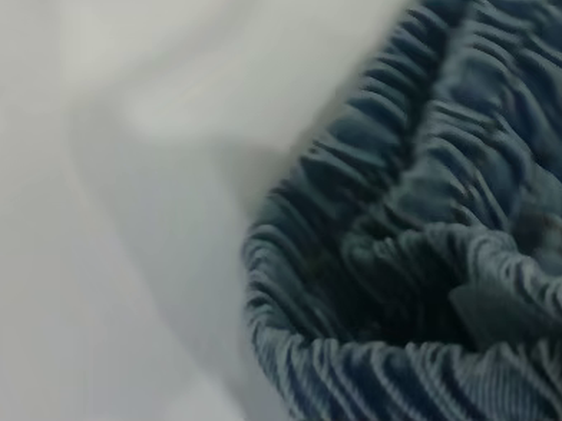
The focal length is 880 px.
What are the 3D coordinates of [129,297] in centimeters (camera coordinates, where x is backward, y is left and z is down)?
(-22.4, 3.8, 2.2)

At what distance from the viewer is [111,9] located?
0.702 ft

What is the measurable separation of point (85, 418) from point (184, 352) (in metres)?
0.03

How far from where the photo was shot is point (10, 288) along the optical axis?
212 mm

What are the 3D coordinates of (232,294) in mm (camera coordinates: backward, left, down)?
(-235, 13, 22)

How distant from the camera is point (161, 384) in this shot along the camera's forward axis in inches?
9.04

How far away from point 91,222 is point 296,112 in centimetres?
6.1

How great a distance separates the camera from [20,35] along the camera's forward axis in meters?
0.21

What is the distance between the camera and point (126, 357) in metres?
0.23

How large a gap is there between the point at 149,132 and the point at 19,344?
0.06m

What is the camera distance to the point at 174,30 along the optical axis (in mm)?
220

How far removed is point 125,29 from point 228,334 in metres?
0.08

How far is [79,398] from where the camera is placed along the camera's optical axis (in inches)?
8.73

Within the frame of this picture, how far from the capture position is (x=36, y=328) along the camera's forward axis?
216mm

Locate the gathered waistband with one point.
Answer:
[450, 198]
